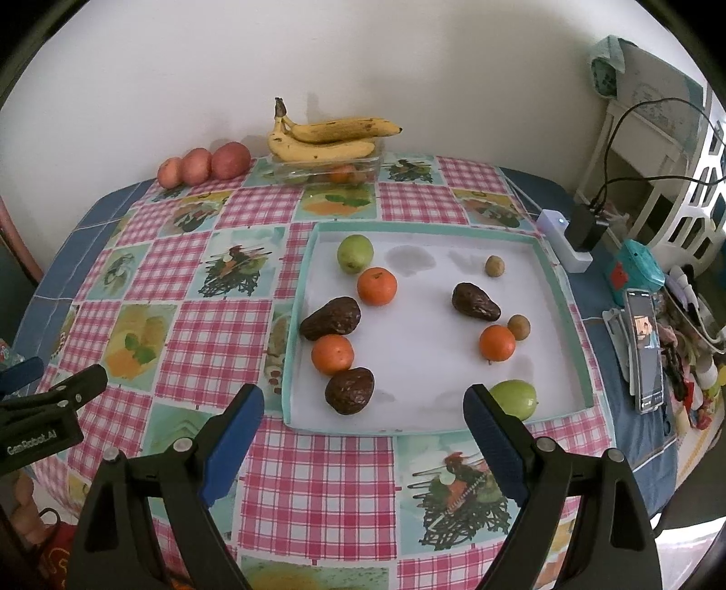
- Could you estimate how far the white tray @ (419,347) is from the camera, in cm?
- 25.6 centimeters
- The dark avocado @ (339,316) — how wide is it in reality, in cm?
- 2.8 centimeters
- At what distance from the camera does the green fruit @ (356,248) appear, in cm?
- 28.0 centimeters
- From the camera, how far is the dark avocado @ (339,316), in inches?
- 9.5 inches
